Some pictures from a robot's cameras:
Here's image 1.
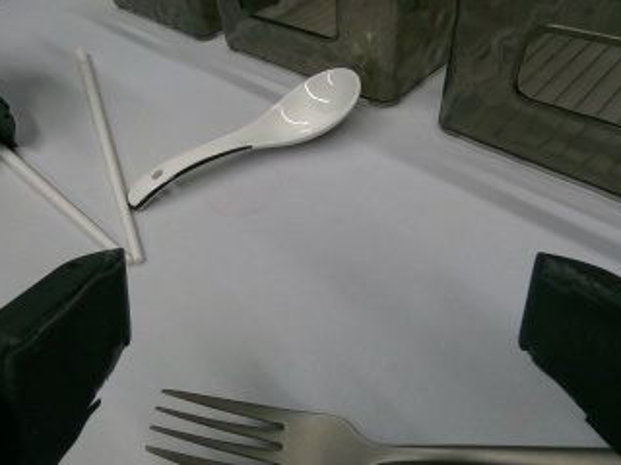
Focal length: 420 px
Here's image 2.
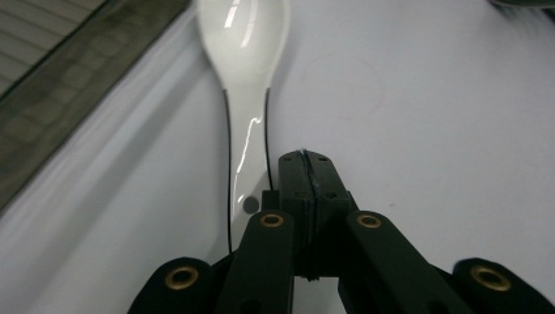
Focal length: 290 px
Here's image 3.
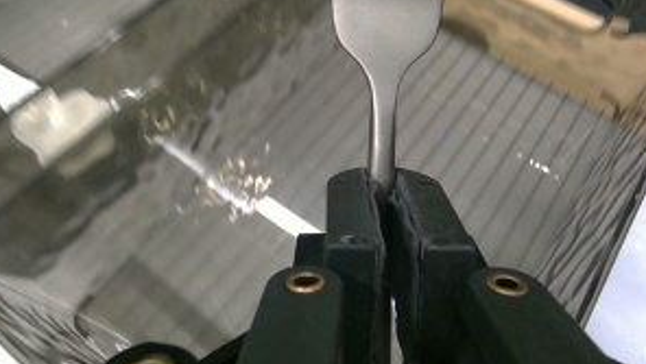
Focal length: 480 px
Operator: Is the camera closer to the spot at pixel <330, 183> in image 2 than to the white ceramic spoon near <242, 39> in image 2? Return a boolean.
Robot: True
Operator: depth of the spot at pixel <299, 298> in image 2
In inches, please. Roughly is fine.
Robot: About 4 inches.
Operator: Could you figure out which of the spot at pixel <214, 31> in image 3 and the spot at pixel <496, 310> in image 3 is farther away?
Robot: The spot at pixel <214, 31> in image 3.
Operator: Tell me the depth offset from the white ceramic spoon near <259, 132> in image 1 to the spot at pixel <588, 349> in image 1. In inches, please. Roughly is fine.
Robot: About -6 inches.
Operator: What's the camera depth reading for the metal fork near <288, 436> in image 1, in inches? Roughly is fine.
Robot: About 5 inches.
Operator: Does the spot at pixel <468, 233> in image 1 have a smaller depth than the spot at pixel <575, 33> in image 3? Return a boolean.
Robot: True
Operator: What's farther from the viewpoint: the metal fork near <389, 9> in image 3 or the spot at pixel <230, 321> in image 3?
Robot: The spot at pixel <230, 321> in image 3.
